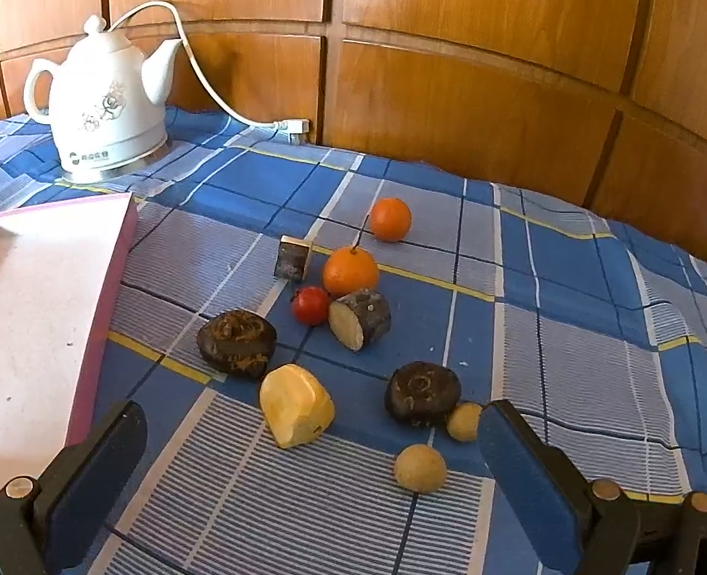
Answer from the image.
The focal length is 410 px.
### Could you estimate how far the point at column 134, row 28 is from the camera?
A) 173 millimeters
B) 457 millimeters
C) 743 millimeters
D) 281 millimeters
B)

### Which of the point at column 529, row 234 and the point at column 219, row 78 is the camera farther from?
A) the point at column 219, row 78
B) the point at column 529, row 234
A)

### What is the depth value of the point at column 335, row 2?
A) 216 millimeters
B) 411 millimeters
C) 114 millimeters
B)

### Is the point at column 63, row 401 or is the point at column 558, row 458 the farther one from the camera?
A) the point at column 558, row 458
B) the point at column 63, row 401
B)

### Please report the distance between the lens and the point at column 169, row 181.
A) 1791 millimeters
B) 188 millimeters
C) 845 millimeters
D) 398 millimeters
D)

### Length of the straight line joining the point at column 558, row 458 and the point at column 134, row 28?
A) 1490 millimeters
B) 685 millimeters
B)

